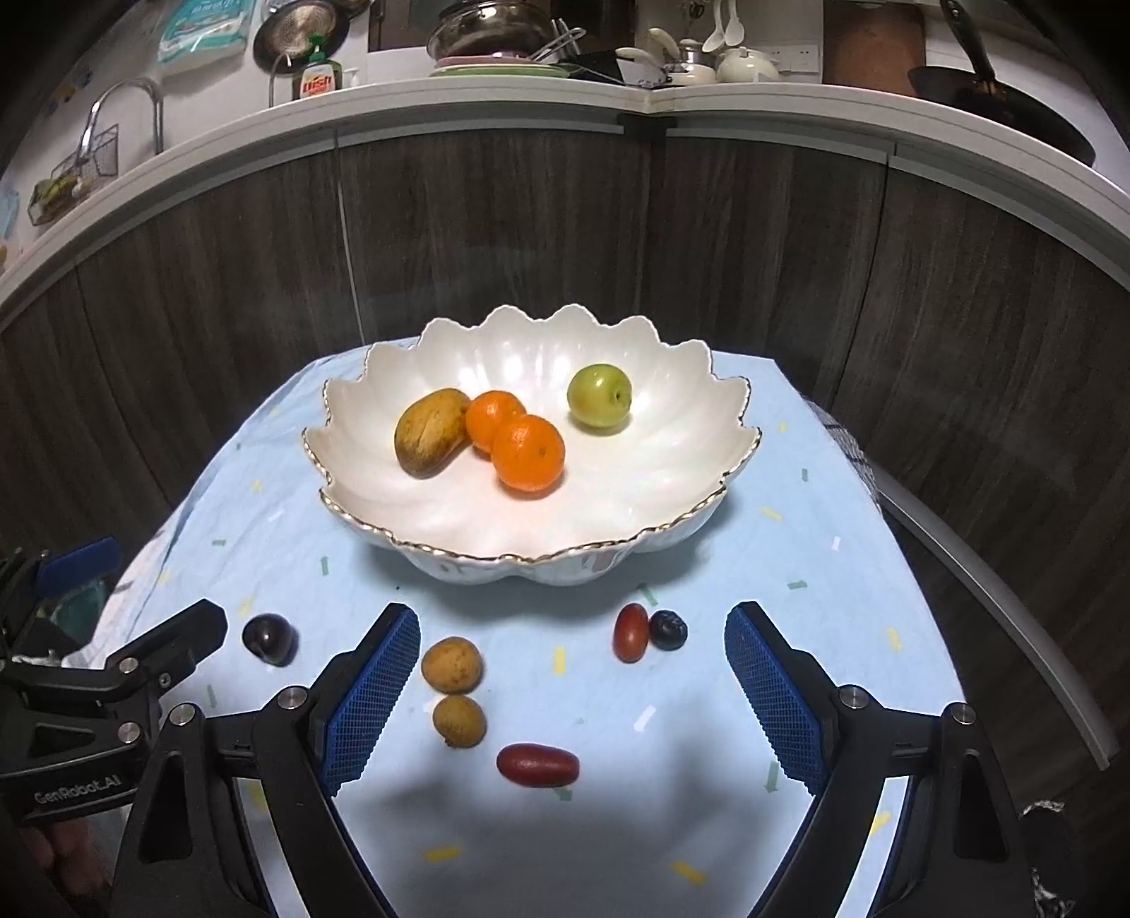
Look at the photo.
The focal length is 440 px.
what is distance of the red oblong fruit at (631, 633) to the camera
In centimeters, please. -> 19.7
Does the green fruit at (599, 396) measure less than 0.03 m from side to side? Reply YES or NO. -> NO
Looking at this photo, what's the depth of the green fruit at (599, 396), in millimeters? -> 305
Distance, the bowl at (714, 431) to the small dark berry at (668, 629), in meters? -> 0.138
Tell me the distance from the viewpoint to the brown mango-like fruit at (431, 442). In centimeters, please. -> 28.0
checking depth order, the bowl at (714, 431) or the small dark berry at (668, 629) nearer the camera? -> small dark berry
